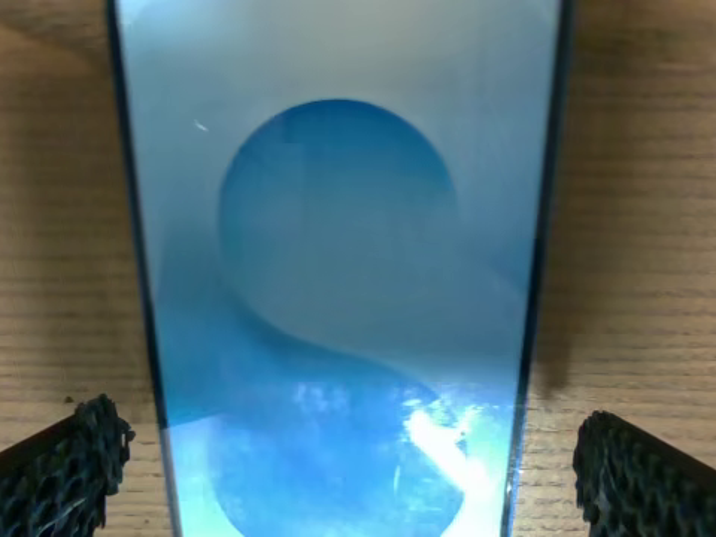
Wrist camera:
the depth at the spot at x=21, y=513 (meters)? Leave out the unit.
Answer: 0.073
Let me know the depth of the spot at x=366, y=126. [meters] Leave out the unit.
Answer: 0.087
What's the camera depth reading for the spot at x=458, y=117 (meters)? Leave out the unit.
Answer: 0.088
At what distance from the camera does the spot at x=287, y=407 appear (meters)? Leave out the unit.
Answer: 0.101
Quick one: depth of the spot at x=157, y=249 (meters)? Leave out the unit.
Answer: 0.093
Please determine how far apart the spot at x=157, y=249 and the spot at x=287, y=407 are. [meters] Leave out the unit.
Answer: 0.041
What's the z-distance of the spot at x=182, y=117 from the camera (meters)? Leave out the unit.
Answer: 0.086
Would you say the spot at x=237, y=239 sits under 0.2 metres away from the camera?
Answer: Yes
